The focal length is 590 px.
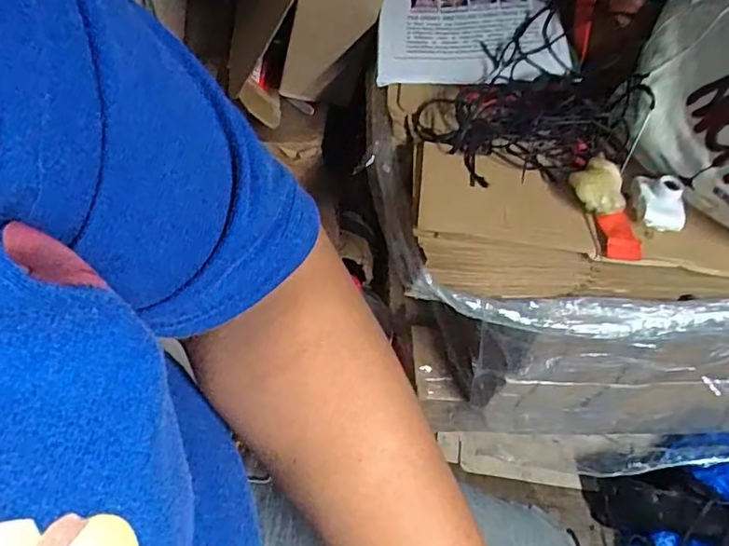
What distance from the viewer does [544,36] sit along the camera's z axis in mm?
478

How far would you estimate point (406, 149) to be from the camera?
45.7 cm

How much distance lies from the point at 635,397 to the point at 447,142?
0.967 feet

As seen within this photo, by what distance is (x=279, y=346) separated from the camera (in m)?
0.239

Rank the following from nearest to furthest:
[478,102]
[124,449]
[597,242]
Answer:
[124,449] → [597,242] → [478,102]

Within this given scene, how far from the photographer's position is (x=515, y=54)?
0.473 meters

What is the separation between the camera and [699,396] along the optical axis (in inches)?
21.12

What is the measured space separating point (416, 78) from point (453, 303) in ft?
0.620

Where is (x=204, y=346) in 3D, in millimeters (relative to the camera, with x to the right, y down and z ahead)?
(-69, 31, 252)

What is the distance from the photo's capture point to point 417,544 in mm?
241

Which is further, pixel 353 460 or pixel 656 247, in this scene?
pixel 656 247

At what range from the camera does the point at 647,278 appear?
0.415 metres

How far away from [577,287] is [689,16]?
20.3 centimetres

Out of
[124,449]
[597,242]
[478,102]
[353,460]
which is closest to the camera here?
[124,449]

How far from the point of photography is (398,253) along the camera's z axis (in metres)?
0.431

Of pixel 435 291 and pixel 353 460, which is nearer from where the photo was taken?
pixel 353 460

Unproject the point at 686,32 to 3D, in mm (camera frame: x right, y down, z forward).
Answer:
(223, -167, 407)

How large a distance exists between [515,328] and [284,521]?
8.08 inches

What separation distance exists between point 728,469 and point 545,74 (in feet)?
1.725

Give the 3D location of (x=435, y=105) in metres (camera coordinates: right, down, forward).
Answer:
(0.056, -0.131, 0.460)

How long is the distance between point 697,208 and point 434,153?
0.621ft

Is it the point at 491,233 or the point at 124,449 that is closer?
the point at 124,449

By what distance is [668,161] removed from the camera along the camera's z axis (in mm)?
412
